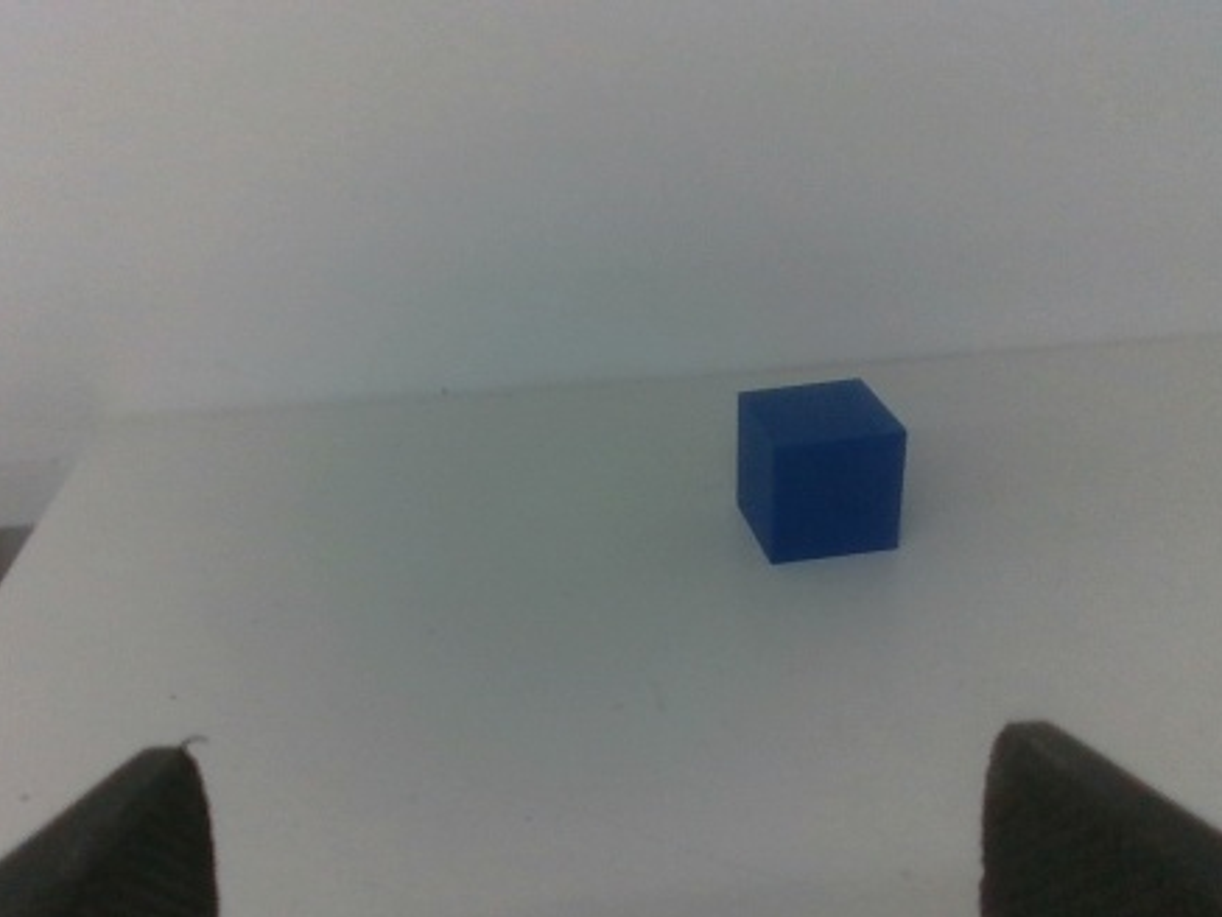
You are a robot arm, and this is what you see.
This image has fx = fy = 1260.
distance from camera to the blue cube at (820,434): 45.4 cm
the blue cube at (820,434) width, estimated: 6.1 cm
